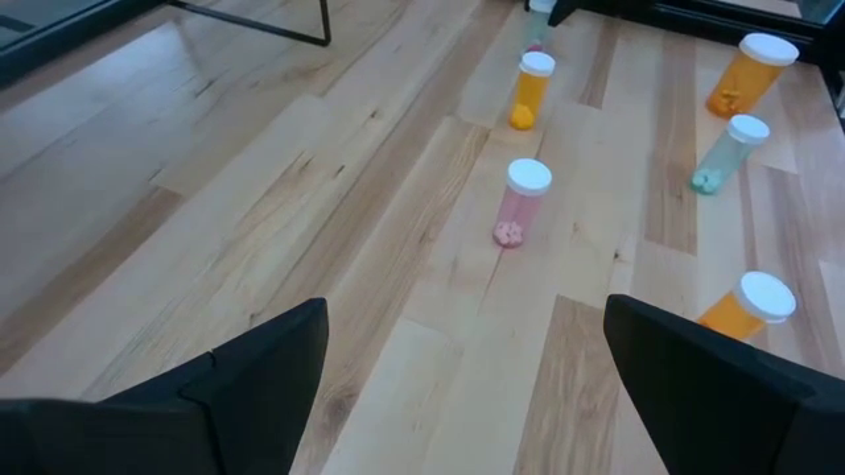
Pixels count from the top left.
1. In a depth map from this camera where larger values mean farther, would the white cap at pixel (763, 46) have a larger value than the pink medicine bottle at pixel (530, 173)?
Yes.
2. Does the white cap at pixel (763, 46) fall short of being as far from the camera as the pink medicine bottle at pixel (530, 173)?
No.
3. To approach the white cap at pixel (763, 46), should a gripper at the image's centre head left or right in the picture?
Right.
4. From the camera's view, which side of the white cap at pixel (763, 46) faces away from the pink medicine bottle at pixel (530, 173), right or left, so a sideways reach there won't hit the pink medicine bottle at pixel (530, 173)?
Right.
